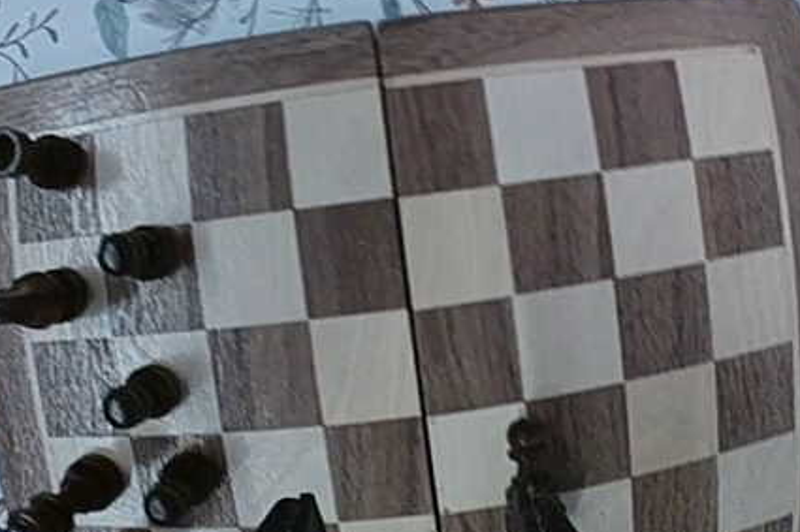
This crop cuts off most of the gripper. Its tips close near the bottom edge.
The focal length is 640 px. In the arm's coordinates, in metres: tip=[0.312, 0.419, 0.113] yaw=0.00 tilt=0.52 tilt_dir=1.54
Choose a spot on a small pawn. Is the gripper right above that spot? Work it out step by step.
Small pawn: pixel (151, 391)
Where the gripper would land: (406, 405)
Error right in the picture ≈ -0.070 m
Error up in the picture ≈ 0.006 m
Picture right, in the arm's axes = (cos(yaw), sin(yaw)) = (cos(0.00), sin(0.00)) = (1.000, 0.000)
Picture up, in the arm's axes = (-sin(yaw), cos(yaw)) = (0.000, 1.000)
Move = error right × picture right + error up × picture up = -0.070 × (1.000, 0.000) + 0.006 × (0.000, 1.000) = (-0.070, 0.006) m
New position = tip + move = (0.312, 0.419) + (-0.070, 0.006) = (0.242, 0.425) m
Distance to move = √((-0.070)² + 0.006²) = 0.070 m
Lined up (within 0.02 m)? 0.070 ≥ 0.02, so no
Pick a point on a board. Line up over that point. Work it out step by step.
Board: pixel (462, 222)
Where the gripper would land: (406, 405)
Error right in the picture ≈ 0.016 m
Error up in the picture ≈ 0.051 m
Picture right, in the arm's axes = (cos(yaw), sin(yaw)) = (cos(0.00), sin(0.00)) = (1.000, 0.000)
Picture up, in the arm's axes = (-sin(yaw), cos(yaw)) = (0.000, 1.000)
Move = error right × picture right + error up × picture up = 0.016 × (1.000, 0.000) + 0.051 × (0.000, 1.000) = (0.016, 0.051) m
New position = tip + move = (0.312, 0.419) + (0.016, 0.051) = (0.328, 0.470) m
Distance to move = √(0.016² + 0.051²) = 0.053 m
Lined up before moving (within 0.02 m)? 0.053 ≥ 0.02, so no
